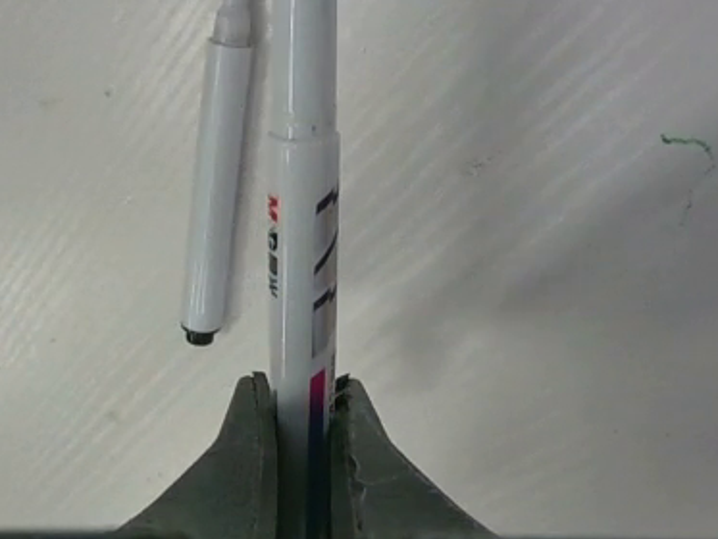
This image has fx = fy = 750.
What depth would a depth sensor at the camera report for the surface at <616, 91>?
Roughly 13.9 centimetres.
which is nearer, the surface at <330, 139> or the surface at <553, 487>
The surface at <330, 139>.
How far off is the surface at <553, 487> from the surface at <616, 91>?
Roughly 9.1 centimetres.
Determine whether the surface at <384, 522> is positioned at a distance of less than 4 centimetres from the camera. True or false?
False.
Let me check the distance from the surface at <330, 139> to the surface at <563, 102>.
Roughly 6.0 centimetres.
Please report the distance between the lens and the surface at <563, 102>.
Roughly 14.2 centimetres.
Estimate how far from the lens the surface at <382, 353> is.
Roughly 17.4 centimetres.
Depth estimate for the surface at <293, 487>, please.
Roughly 11.5 centimetres.
